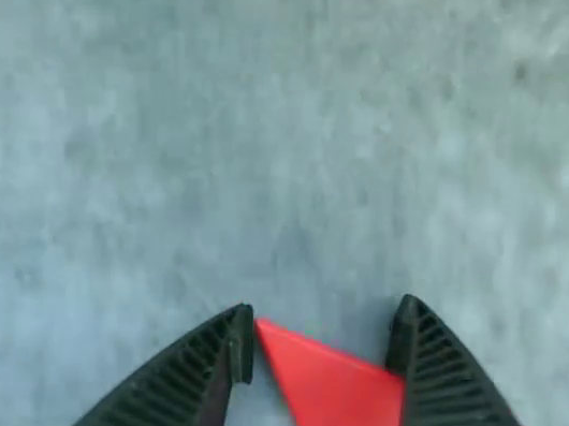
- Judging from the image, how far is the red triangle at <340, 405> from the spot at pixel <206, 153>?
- 0.073 m.
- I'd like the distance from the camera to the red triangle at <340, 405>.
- 0.110 m.
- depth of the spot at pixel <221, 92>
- 0.136 m.
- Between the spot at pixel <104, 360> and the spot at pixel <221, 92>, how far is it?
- 0.078 m.
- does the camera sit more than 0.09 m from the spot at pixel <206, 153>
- Yep.
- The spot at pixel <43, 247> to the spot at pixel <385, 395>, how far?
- 0.095 m.
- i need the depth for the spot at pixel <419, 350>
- 0.102 m.
